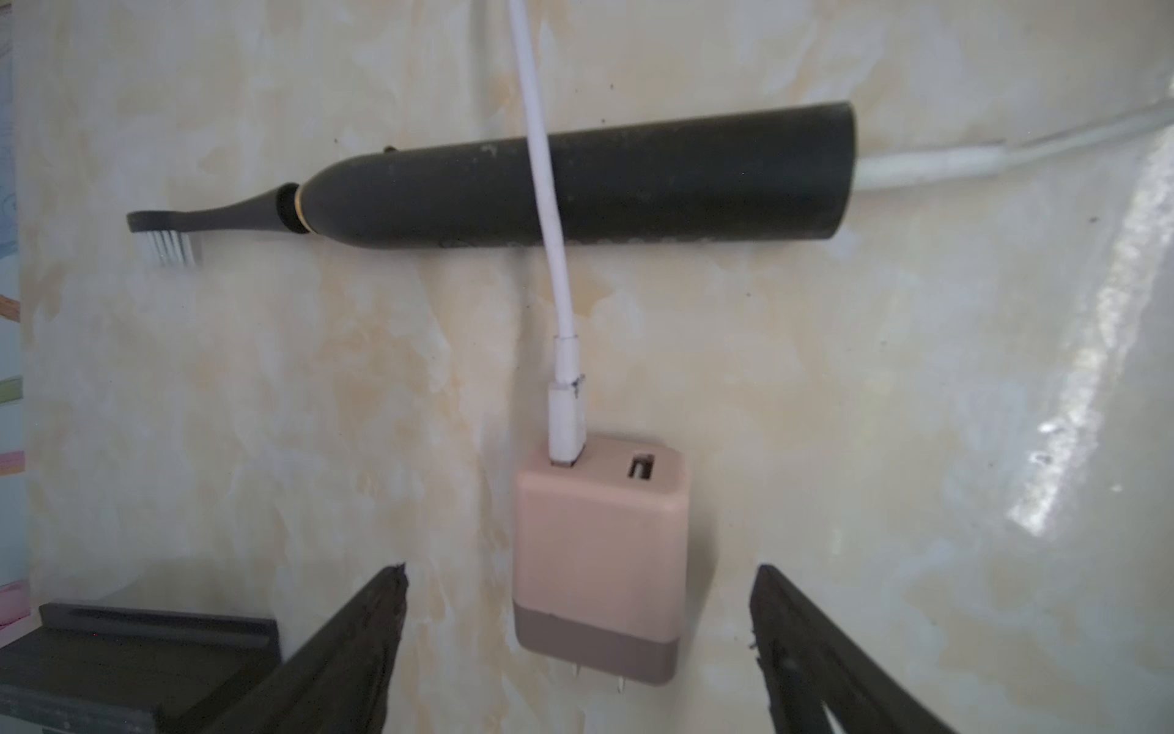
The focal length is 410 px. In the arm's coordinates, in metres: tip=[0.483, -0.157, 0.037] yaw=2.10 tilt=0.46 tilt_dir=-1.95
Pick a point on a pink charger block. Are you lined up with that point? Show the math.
Pink charger block: pixel (597, 560)
Going straight down, the gripper lands at: (582, 590)
Gap right in the picture ~ 0.004 m
Gap up in the picture ~ 0.009 m
Picture right, in the arm's axes = (cos(yaw), sin(yaw)) = (cos(2.10), sin(2.10)) = (-0.505, 0.863)
Picture up, in the arm's axes = (-sin(yaw), cos(yaw)) = (-0.863, -0.505)
Move = gap right * picture right + gap up * picture up = 0.004 * (-0.505, 0.863) + 0.009 * (-0.863, -0.505) = (-0.010, -0.001) m
Target = tip + move = (0.483, -0.157) + (-0.010, -0.001) = (0.473, -0.158) m
Length of the move = sqrt((-0.010)**2 + (-0.001)**2) = 0.010 m
Lined up (within 0.02 m)? 0.010 < 0.02, so yes
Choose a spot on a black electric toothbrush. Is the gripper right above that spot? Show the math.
Black electric toothbrush: pixel (570, 192)
Going straight down, the gripper lands at: (582, 590)
Gap right in the picture ~ -0.003 m
Gap up in the picture ~ 0.085 m
Picture right, in the arm's axes = (cos(yaw), sin(yaw)) = (cos(2.10), sin(2.10)) = (-0.505, 0.863)
Picture up, in the arm's axes = (-sin(yaw), cos(yaw)) = (-0.863, -0.505)
Move = gap right * picture right + gap up * picture up = -0.003 * (-0.505, 0.863) + 0.085 * (-0.863, -0.505) = (-0.072, -0.046) m
Target = tip + move = (0.483, -0.157) + (-0.072, -0.046) = (0.411, -0.203) m
Length of the move = sqrt((-0.072)**2 + (-0.046)**2) = 0.085 m
Lined up (within 0.02 m)? 0.085 >= 0.02, so no
